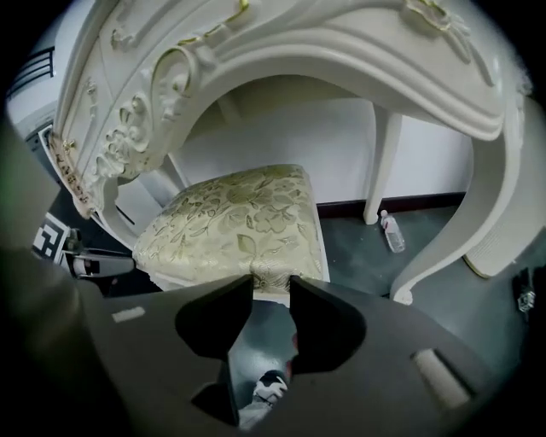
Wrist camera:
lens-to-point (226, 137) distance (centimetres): 45.2
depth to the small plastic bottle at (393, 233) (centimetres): 46.4
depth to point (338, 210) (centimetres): 61.4
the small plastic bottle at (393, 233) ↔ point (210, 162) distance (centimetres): 90.5
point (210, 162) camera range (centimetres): 53.8
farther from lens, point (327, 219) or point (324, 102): point (327, 219)
